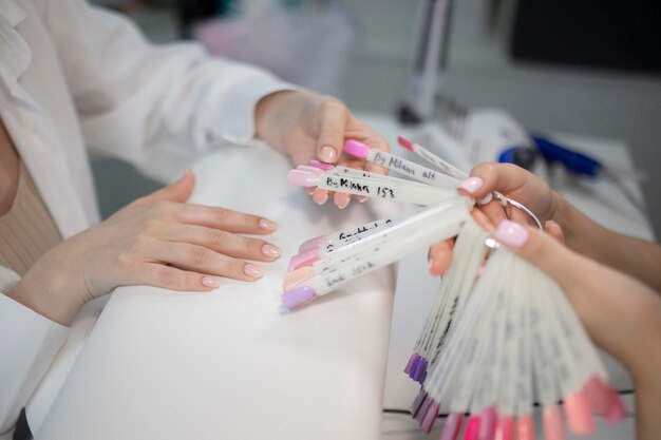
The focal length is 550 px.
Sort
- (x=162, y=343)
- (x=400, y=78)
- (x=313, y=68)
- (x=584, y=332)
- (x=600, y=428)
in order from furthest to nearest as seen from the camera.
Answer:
(x=400, y=78) → (x=313, y=68) → (x=600, y=428) → (x=162, y=343) → (x=584, y=332)

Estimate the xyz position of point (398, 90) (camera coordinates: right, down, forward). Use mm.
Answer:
(160, -306, 1304)

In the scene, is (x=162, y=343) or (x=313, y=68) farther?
(x=313, y=68)

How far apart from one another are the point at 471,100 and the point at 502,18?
0.19 meters

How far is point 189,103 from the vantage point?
2.33 feet

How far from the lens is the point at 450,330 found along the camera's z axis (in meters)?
0.37

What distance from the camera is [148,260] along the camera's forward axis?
0.44 metres

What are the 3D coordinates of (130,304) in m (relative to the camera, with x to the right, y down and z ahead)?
(-0.15, 0.06, 0.41)

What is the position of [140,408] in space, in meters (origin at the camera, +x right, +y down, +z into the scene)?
(-0.12, 0.12, 0.35)

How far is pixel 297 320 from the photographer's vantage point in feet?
1.31

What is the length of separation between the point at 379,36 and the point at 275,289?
3.25 feet

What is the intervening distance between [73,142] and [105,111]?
0.09 m

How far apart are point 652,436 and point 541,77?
3.39 ft

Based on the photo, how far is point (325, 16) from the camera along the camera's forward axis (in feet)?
3.65

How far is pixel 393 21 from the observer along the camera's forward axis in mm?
1274

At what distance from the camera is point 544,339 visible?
0.32m

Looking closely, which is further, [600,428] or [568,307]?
[600,428]

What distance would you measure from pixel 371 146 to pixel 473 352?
0.25 meters

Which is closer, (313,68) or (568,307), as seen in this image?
(568,307)

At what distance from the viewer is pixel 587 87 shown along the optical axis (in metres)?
1.22

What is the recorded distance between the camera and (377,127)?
928mm

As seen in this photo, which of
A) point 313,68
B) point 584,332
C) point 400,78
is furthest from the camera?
point 400,78

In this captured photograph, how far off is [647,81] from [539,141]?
56cm
